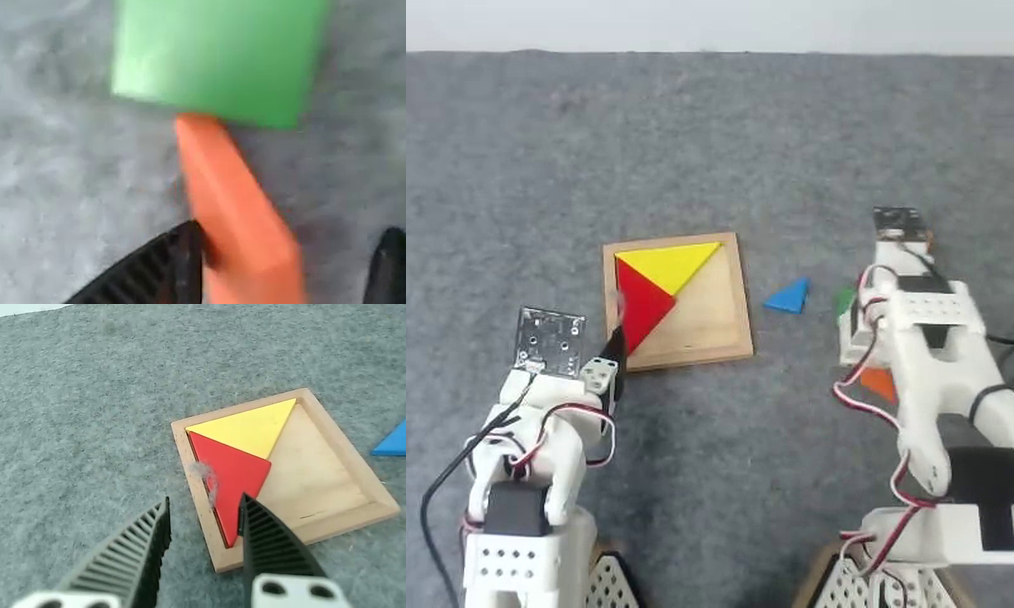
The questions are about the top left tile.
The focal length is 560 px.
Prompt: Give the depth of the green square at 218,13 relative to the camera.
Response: The green square at 218,13 sits about 9.9 cm away.

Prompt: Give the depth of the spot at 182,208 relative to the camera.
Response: The spot at 182,208 sits about 12.1 cm away.

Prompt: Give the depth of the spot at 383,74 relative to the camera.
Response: The spot at 383,74 sits about 10.7 cm away.

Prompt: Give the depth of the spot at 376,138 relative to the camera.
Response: The spot at 376,138 sits about 11.1 cm away.

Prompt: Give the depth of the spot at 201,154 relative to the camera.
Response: The spot at 201,154 sits about 10.7 cm away.

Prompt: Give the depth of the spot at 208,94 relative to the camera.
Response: The spot at 208,94 sits about 10.5 cm away.

